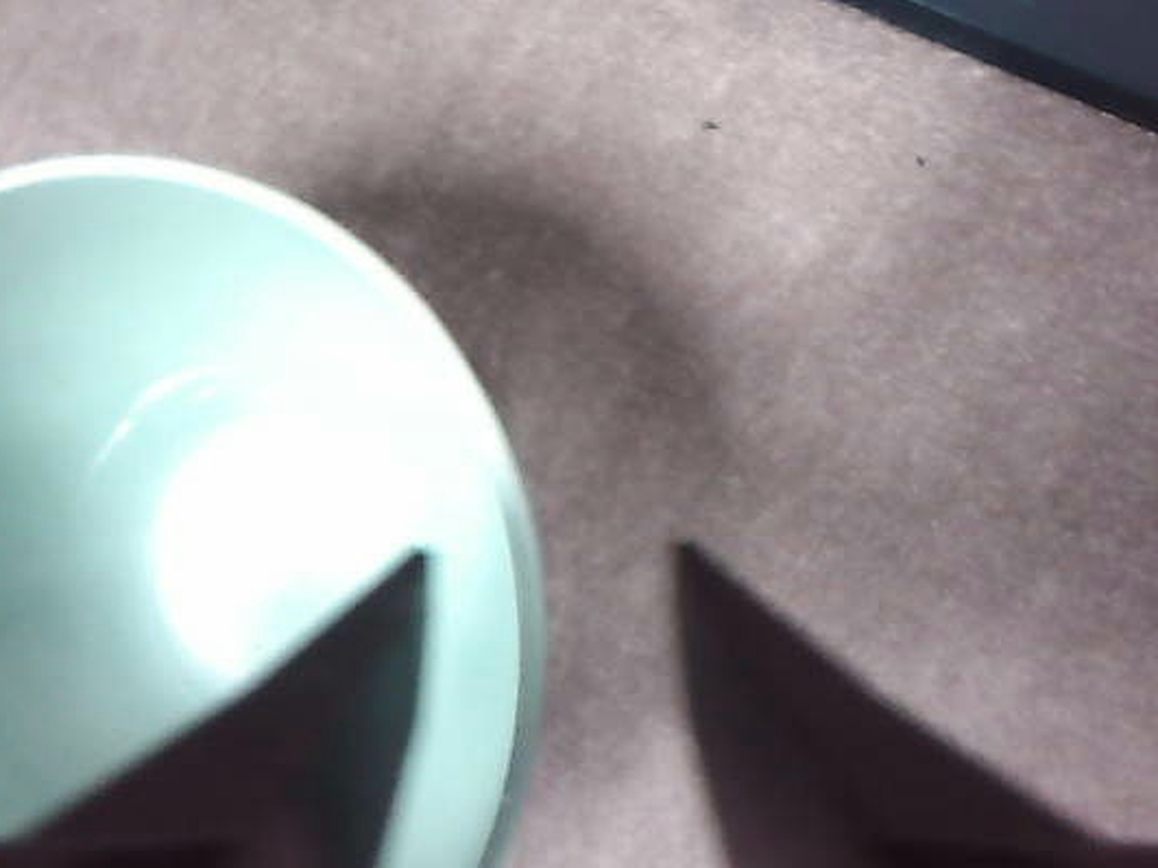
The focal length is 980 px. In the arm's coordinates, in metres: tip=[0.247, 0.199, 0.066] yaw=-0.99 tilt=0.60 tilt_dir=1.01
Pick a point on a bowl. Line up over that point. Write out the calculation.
Bowl: pixel (94, 541)
Where the gripper would land: (555, 577)
Error right in the picture ≈ -0.092 m
Error up in the picture ≈ 0.002 m
Picture right, in the arm's axes = (cos(yaw), sin(yaw)) = (cos(-0.99), sin(-0.99)) = (0.549, -0.836)
Picture up, in the arm's axes = (-sin(yaw), cos(yaw)) = (0.836, 0.549)
Move = error right × picture right + error up × picture up = -0.092 × (0.549, -0.836) + 0.002 × (0.836, 0.549) = (-0.049, 0.078) m
Target = tip + move = (0.247, 0.199) + (-0.049, 0.078) = (0.198, 0.277) m
Distance to move = √((-0.049)² + 0.078²) = 0.092 m
Lined up already (within 0.02 m)? 0.092 ≥ 0.02, so no
